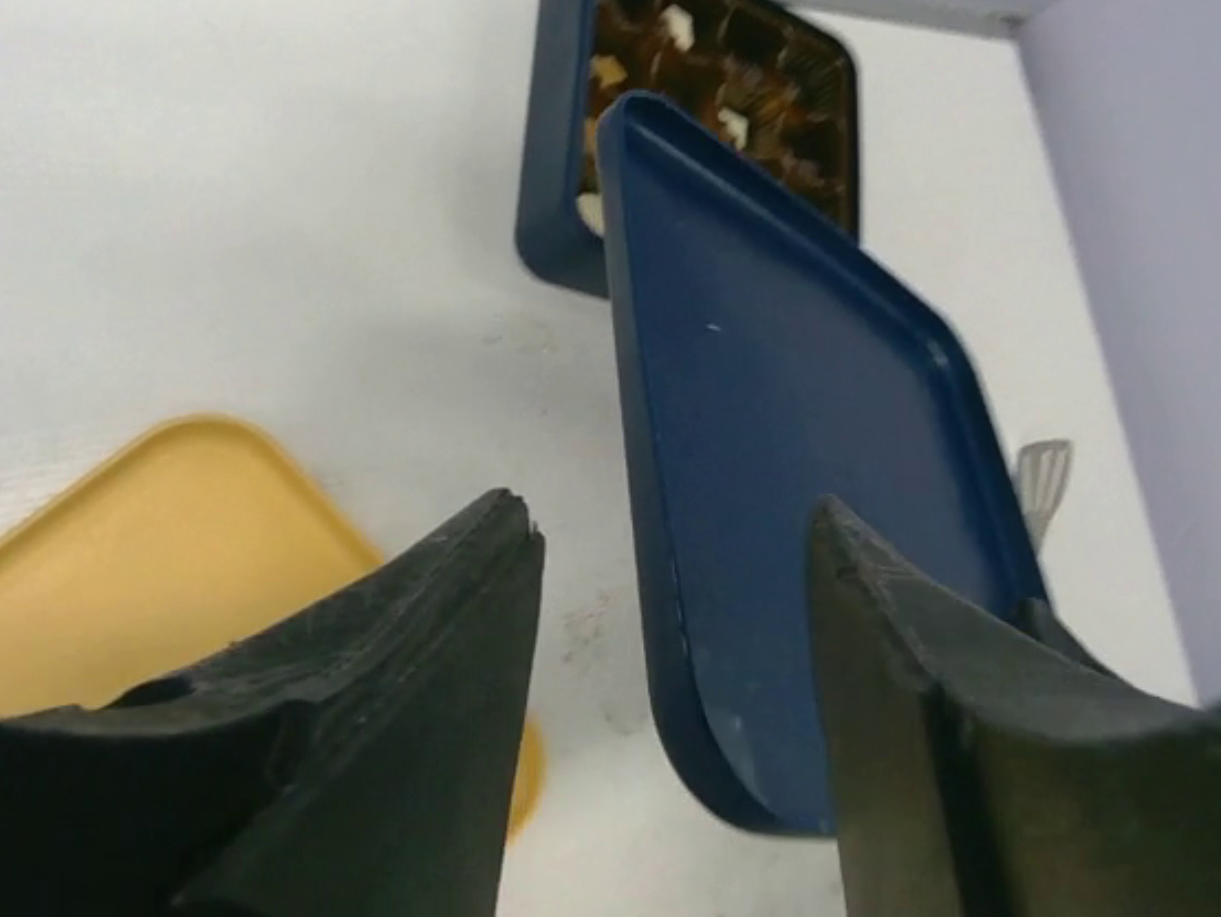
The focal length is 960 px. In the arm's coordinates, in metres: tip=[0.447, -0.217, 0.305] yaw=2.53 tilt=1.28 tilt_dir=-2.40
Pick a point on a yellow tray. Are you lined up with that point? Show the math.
Yellow tray: at (190, 543)
Where the gripper would land if lowered straight down: (246, 625)
Gap right in the picture ~ -0.025 m
Gap up in the picture ~ 0.030 m
Picture right, in the arm's axes = (cos(yaw), sin(yaw)) = (cos(2.53), sin(2.53)) = (-0.819, 0.574)
Picture up, in the arm's axes = (-sin(yaw), cos(yaw)) = (-0.574, -0.819)
Move = gap right * picture right + gap up * picture up = -0.025 * (-0.819, 0.574) + 0.030 * (-0.574, -0.819) = (0.003, -0.039) m
Goal = tip + move = (0.447, -0.217) + (0.003, -0.039) = (0.450, -0.256) m
Length of the move = sqrt(0.003**2 + (-0.039)**2) = 0.039 m
Lined up (within 0.02 m)? 0.039 >= 0.02, so no
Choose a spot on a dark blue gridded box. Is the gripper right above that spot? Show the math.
Dark blue gridded box: at (657, 25)
Where the gripper would land if lowered straight down: (246, 625)
Gap right in the picture ~ 0.144 m
Gap up in the picture ~ 0.317 m
Picture right, in the arm's axes = (cos(yaw), sin(yaw)) = (cos(2.53), sin(2.53)) = (-0.819, 0.574)
Picture up, in the arm's axes = (-sin(yaw), cos(yaw)) = (-0.574, -0.819)
Move = gap right * picture right + gap up * picture up = 0.144 * (-0.819, 0.574) + 0.317 * (-0.574, -0.819) = (-0.300, -0.177) m
Goal = tip + move = (0.447, -0.217) + (-0.300, -0.177) = (0.147, -0.394) m
Length of the move = sqrt((-0.300)**2 + (-0.177)**2) = 0.348 m
Lined up (within 0.02 m)? 0.348 >= 0.02, so no
